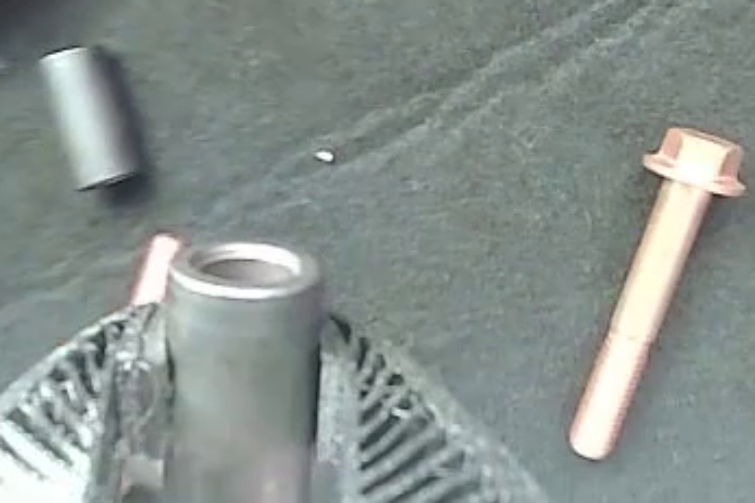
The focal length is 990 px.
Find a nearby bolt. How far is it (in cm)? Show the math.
Location: (653, 288)
Edge pixels: (626, 417), (704, 134)
Size in pixels = sqrt((704 - 626)**2 + (417 - 134)**2) = 294 px
Actual size ~ 6.8 cm
Distance from the camera = focal length * actual size / size in pixels = 990 * 6.8 / 294 = 22.9 cm
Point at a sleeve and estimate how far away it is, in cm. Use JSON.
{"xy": [244, 427], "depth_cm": 11.9}
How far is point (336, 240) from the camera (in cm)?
24.8
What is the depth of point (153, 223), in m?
0.264
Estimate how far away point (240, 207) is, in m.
0.256
